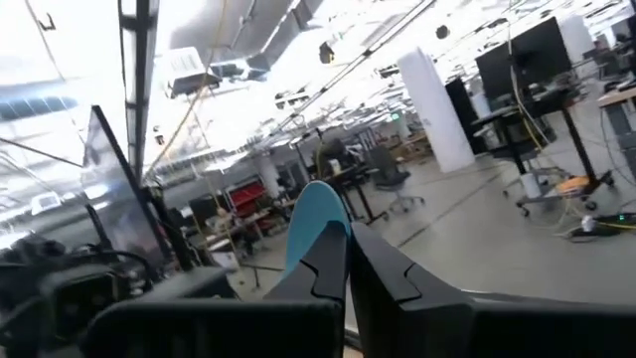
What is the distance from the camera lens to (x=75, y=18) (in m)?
2.297

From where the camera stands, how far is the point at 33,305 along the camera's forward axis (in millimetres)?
276

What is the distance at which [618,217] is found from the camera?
228.2 cm

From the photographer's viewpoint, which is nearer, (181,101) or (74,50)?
(74,50)

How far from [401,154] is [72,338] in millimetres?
5693

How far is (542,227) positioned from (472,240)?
0.579 m

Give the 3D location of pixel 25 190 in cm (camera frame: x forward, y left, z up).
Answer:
(342.2, 311.6, -10.3)

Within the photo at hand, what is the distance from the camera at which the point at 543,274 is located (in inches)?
81.81

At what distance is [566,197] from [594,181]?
265mm

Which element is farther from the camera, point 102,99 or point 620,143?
point 102,99

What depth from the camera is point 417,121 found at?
5.576 metres

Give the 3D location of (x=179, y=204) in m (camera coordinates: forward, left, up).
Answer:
(4.877, 2.086, -0.356)

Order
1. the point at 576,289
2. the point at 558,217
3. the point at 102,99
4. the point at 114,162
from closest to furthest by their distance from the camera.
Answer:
the point at 114,162 < the point at 576,289 < the point at 558,217 < the point at 102,99

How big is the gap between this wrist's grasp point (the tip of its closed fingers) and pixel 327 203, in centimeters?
1.4

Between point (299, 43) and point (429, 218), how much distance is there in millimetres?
2909

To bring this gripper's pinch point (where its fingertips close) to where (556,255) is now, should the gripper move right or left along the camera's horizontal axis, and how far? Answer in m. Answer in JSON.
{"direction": "right", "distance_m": 1.644}

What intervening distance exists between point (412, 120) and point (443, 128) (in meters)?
0.552

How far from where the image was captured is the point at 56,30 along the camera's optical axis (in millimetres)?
2311

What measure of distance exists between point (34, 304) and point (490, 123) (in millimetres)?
3619

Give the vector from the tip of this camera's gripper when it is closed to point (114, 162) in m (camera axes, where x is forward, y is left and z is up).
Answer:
(0.719, 0.533, 0.065)

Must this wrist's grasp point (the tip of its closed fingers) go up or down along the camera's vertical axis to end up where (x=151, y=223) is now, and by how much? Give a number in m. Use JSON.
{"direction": "down", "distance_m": 0.086}

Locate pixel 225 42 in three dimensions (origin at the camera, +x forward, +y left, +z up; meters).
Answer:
(3.643, 1.044, 1.565)

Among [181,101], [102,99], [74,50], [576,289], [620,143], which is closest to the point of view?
[576,289]

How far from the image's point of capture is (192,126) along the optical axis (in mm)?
4742

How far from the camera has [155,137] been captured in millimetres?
4161

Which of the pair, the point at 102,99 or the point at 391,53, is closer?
the point at 102,99

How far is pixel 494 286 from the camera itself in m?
2.186
